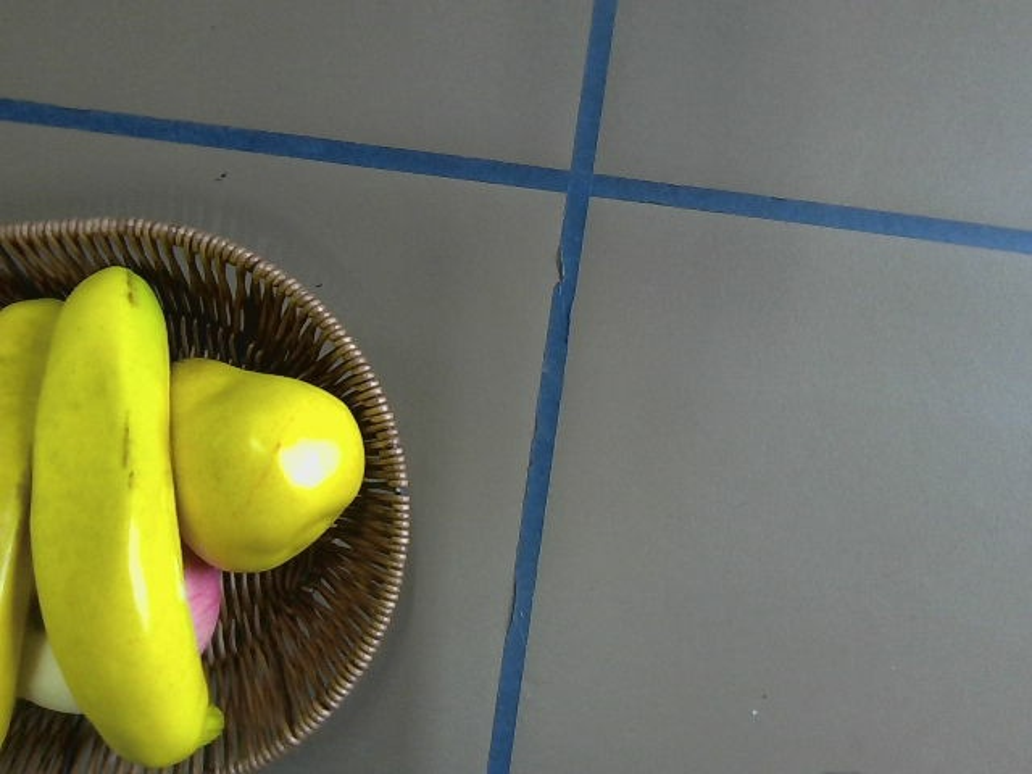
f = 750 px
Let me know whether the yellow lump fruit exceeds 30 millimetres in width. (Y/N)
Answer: Y
